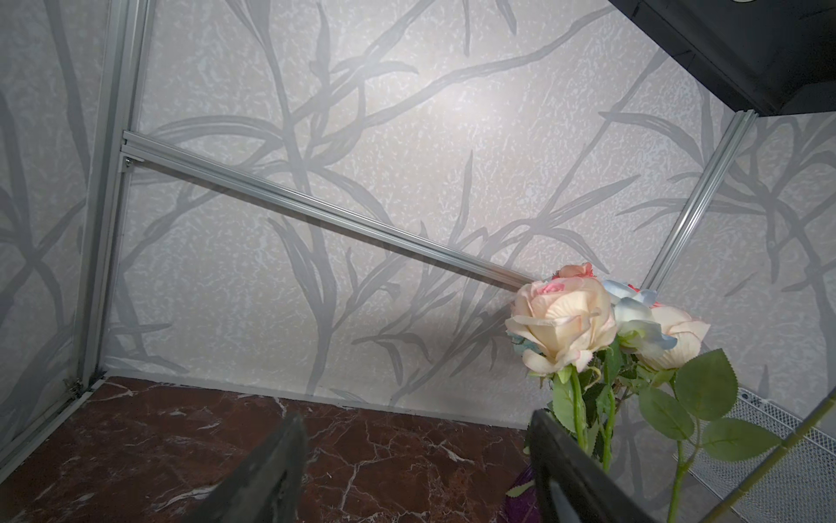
In the approach direction, what's the distance between the fingertips and the cream rose seen at [561, 311]?
(A) 10.8 cm
(B) 23.7 cm
A
is the cream rose seen at [561, 311] on the gripper's right side
(A) Yes
(B) No
A
